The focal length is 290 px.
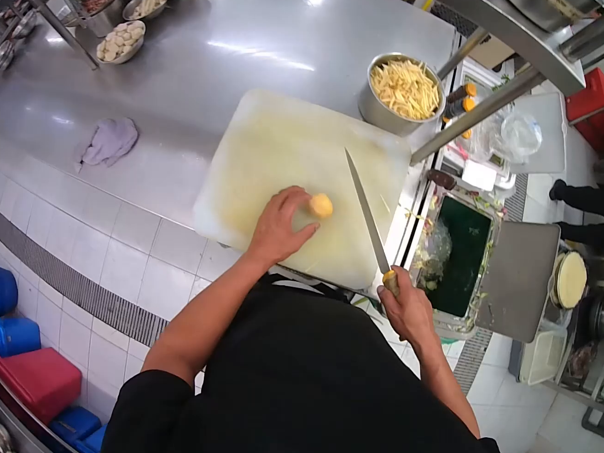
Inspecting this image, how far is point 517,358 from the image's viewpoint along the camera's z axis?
1.33 meters

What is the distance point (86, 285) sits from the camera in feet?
4.47

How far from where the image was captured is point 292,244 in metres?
0.50

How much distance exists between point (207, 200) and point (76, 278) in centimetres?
151.7

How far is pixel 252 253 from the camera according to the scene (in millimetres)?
491

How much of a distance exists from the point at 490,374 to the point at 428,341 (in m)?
1.75

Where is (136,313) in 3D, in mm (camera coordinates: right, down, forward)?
(-1053, 527, 1509)

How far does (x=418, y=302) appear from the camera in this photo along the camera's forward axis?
0.43m

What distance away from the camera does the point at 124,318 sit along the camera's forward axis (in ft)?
4.70

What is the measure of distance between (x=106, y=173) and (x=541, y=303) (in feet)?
3.94

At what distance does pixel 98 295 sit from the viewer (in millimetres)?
1390

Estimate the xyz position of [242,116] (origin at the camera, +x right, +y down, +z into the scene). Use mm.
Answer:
(-127, -232, 561)

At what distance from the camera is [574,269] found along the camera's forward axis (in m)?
1.14

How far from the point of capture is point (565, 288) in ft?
3.76

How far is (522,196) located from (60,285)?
3260mm

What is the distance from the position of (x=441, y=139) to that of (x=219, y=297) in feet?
1.57

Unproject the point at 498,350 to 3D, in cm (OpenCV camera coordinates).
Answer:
(130.8, 81.7, 142.9)

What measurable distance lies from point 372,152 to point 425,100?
16.8cm
